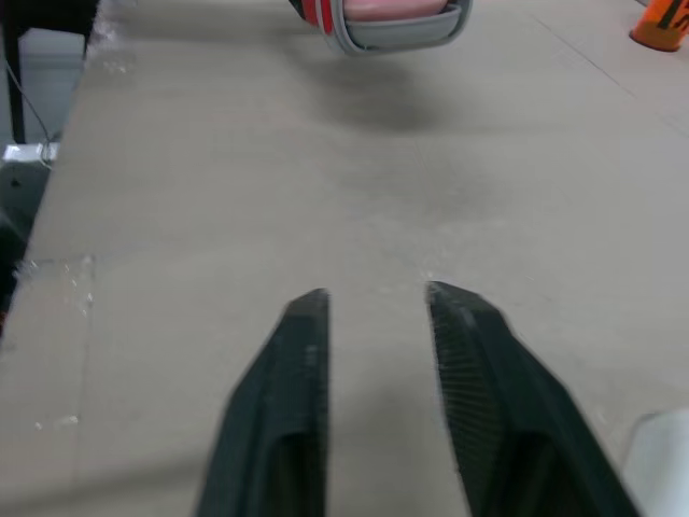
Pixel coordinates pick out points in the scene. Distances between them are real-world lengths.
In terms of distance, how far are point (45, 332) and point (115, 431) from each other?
0.049 meters

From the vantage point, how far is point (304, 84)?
10.65 inches

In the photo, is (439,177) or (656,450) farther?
(439,177)

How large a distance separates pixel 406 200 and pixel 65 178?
164 mm

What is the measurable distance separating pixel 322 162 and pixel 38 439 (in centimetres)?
16.2

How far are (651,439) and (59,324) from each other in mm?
203

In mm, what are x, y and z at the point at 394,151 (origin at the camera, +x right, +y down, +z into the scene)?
(28, -59, 230)

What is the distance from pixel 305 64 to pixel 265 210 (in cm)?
15.0

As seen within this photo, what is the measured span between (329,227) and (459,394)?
0.119 meters

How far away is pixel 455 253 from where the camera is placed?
18.2cm

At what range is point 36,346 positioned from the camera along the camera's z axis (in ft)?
0.463

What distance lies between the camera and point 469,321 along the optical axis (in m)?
0.076

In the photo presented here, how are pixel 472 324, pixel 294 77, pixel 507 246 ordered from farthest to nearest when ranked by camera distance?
pixel 294 77 > pixel 507 246 > pixel 472 324

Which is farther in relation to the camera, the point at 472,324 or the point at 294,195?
the point at 294,195

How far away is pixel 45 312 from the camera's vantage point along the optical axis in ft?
0.492

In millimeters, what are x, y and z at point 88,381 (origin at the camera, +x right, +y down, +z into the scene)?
(-82, 40, 134)

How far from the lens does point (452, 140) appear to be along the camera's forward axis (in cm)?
24.1

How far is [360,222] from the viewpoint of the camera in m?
0.191

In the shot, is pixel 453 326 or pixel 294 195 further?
pixel 294 195

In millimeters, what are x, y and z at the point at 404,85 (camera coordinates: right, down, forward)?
(41, -115, 279)

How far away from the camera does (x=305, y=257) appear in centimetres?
17.3

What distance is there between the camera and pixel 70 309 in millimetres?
151

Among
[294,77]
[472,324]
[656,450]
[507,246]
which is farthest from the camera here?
[294,77]
